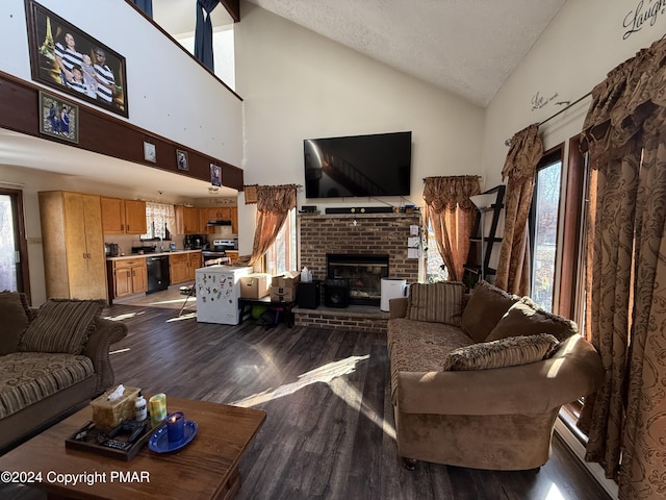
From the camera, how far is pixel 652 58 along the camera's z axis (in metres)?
1.17

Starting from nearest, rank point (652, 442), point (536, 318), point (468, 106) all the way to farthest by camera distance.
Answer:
point (652, 442) → point (536, 318) → point (468, 106)

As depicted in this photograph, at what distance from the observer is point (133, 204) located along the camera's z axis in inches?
225

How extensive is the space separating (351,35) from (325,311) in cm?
376

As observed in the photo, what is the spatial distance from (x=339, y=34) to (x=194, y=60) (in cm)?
198

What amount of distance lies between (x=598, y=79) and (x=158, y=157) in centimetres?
374

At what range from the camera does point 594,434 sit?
55.7 inches

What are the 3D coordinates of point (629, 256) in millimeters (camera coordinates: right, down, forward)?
(1381, 32, 1301)

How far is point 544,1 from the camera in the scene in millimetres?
2061

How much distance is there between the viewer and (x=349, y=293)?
428 centimetres

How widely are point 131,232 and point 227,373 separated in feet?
14.9

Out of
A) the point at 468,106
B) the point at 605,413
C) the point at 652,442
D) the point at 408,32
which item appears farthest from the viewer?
the point at 468,106

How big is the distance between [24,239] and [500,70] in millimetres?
6790

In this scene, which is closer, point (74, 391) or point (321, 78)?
point (74, 391)

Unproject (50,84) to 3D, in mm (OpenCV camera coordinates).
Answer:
(-2053, -1199, 2027)

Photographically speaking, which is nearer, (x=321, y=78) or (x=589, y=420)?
(x=589, y=420)

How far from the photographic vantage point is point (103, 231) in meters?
5.07

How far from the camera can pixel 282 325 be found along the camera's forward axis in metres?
4.07

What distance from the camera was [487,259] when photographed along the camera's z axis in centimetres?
321

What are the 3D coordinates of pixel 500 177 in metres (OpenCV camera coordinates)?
(1.94, -0.84, 3.24)

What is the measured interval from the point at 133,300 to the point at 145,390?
3851 millimetres

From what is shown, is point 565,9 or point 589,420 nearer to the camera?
point 589,420

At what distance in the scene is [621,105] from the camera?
1289 mm
